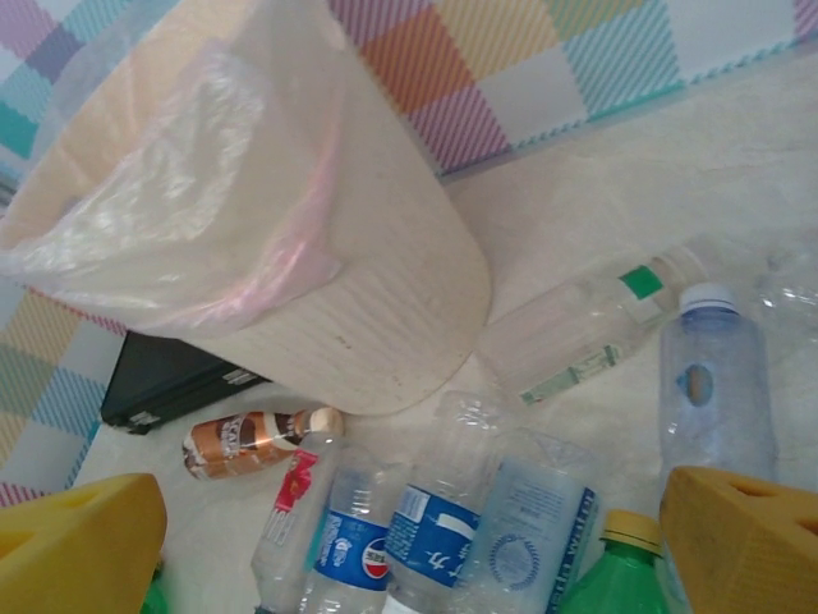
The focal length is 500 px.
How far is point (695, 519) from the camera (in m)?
0.083
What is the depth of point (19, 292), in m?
0.755
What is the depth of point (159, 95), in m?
0.431
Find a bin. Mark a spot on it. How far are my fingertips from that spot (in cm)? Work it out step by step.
Where the fingertips would meet: pixel (411, 498), depth: about 9.3 cm
Bin: pixel (257, 229), depth: about 26.2 cm
Forward = object depth - fingertip depth = 26.2 - 9.3 = 16.9 cm
Right of the fingertips: about -7.7 cm
Down from the fingertips: about -7.6 cm
Straight-line distance = sqrt(forward^2 + right^2 + down^2) = sqrt(16.9^2 + (-7.7)^2 + (-7.6)^2) = 20.1 cm
